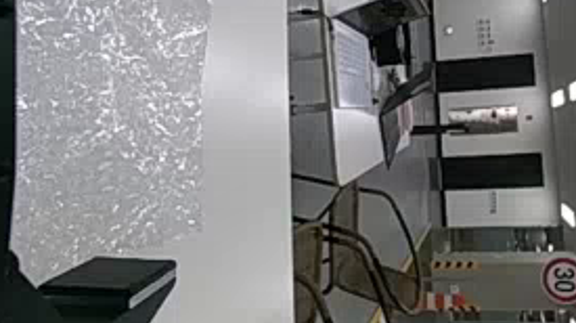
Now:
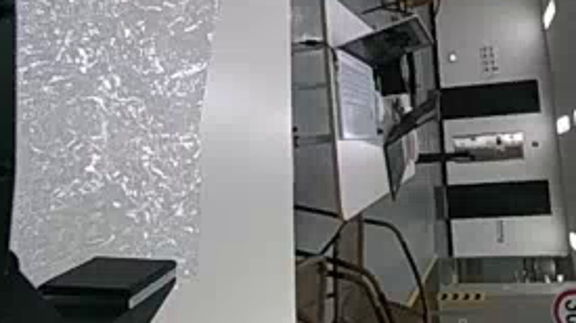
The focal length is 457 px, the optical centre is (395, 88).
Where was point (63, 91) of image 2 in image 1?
[73, 48]
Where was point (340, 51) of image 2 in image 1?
[336, 20]
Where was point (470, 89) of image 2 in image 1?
[466, 62]
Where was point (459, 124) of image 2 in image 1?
[455, 97]
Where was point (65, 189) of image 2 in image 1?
[78, 140]
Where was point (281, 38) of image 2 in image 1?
[278, 5]
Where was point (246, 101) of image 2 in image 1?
[244, 66]
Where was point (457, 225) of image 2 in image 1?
[451, 196]
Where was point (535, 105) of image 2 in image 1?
[530, 79]
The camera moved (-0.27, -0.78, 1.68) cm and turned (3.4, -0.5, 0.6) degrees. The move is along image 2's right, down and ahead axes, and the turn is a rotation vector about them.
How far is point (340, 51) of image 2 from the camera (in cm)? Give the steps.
In image 1: (336, 20)
Lens distortion: small
Without the rotation = (336, 20) rotated by (-3.4, 0.5, -0.6) degrees = (340, 48)
Disparity in y = 48 - 51 = -3 px, too small to triangulate
Depth ~ 122.9 cm
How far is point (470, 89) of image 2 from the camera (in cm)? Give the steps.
In image 1: (466, 62)
Lens distortion: small
Without the rotation = (466, 62) rotated by (-3.4, 0.5, -0.6) degrees = (470, 88)
Disparity in y = 88 - 89 = -1 px, too small to triangulate
Depth ~ 785.9 cm
